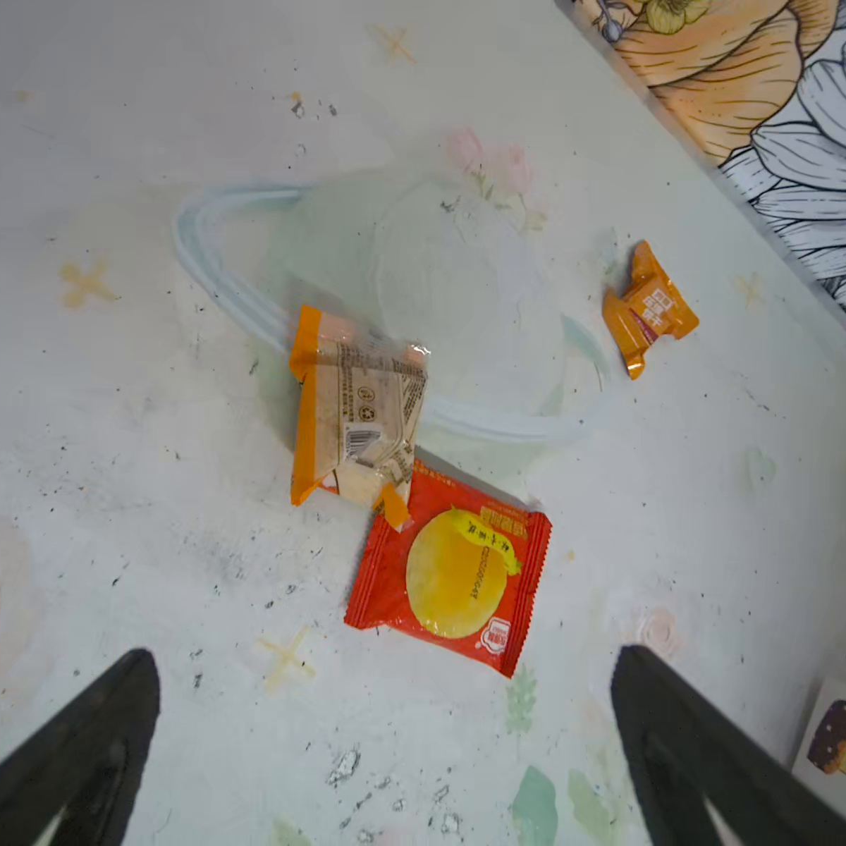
The tiny orange packet seen at (x=653, y=312) stays where it is. Does the red-orange packet seen at (x=446, y=583) need to be moved left or right to reach it?

right

Moving the gripper 2.7 inches ahead, are its fingertips carried past the red-orange packet seen at (x=446, y=583)? Yes or no?

No

Starting from the red-orange packet seen at (x=446, y=583), which way in the image do you go to reach the tiny orange packet seen at (x=653, y=312): up or down?

up

